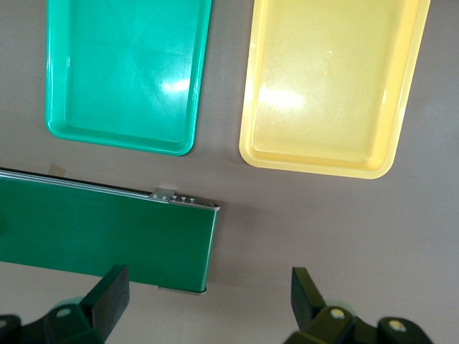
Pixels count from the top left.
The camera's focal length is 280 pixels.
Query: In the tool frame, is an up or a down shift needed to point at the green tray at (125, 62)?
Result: up
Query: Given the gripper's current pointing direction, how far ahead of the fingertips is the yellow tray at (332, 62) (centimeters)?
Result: 32.4 cm
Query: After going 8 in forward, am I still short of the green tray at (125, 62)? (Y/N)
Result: Y
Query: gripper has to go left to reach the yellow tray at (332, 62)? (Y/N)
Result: N
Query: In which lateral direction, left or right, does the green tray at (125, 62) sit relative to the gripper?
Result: left
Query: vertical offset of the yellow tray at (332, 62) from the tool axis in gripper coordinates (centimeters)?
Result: up 20.9 cm
